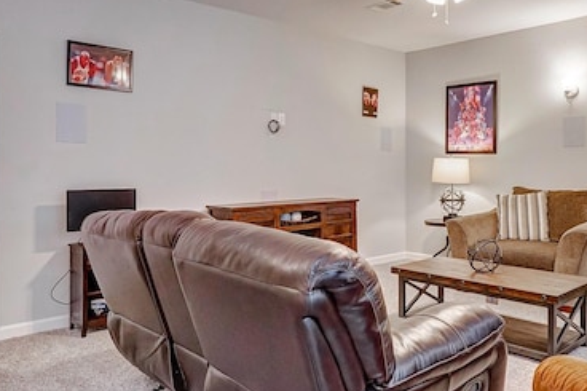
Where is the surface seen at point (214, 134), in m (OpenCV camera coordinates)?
(-0.71, -0.57, 4.67)

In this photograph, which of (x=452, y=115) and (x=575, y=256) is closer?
(x=575, y=256)

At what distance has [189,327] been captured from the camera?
7.21 ft

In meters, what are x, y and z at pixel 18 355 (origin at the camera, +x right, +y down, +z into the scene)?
(-1.70, 0.98, 3.42)

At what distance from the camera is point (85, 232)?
268 centimetres

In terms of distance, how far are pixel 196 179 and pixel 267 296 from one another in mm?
3217

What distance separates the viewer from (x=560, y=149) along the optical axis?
489cm

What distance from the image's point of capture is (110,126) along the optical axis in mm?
4099

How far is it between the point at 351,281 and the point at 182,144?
3353 millimetres

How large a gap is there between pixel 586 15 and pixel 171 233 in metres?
4.57

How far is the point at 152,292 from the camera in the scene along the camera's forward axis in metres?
2.36

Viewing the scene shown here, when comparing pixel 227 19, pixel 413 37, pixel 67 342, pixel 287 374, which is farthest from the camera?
pixel 413 37

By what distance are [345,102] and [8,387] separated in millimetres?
4032

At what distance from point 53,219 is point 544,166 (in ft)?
14.9

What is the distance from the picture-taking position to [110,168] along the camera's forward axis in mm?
4113

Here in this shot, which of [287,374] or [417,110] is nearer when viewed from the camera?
[287,374]

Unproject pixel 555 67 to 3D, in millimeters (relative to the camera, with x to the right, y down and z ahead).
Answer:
(2684, -1302, 4844)

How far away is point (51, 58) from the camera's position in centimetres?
382

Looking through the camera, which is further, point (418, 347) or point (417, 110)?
point (417, 110)

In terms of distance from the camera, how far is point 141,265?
2294 millimetres

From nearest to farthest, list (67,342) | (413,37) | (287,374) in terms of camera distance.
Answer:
(287,374) → (67,342) → (413,37)

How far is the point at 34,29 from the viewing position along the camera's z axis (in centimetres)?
374

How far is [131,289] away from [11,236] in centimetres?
174
